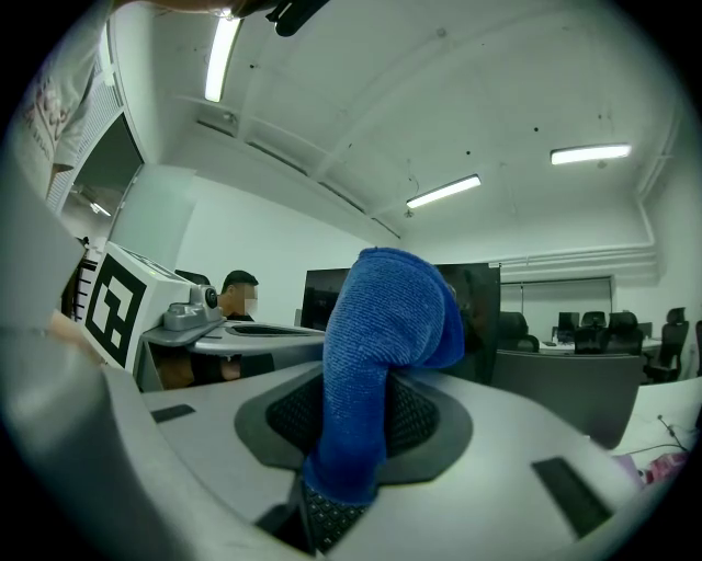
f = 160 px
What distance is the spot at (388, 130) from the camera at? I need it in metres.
1.82 meters
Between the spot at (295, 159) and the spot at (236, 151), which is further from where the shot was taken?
the spot at (295, 159)
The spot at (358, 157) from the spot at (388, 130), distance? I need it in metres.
0.71 meters
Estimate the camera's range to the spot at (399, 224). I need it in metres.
4.08 meters
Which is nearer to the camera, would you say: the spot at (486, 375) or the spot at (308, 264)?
the spot at (486, 375)
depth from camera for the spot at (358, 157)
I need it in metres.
2.39 meters
